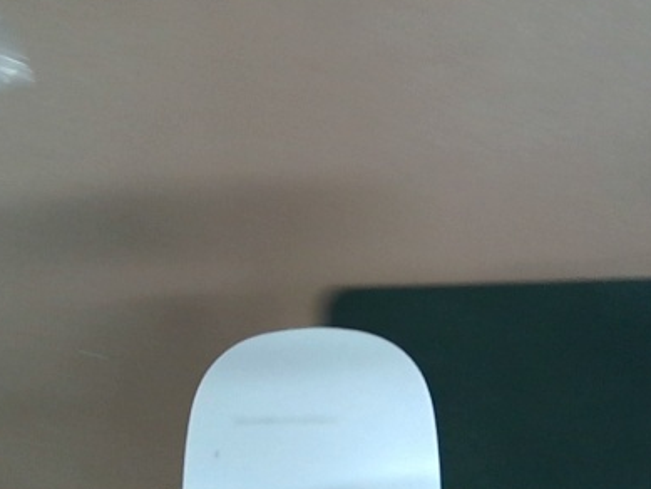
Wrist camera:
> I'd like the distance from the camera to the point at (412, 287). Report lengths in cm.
About 28.5 cm.
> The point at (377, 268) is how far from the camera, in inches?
About 11.2 in.
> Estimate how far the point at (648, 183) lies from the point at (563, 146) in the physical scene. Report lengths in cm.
About 4.0 cm.
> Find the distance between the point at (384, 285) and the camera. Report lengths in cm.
About 28.5 cm.
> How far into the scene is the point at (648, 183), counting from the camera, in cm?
About 27.0 cm.
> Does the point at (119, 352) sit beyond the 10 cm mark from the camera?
Yes.
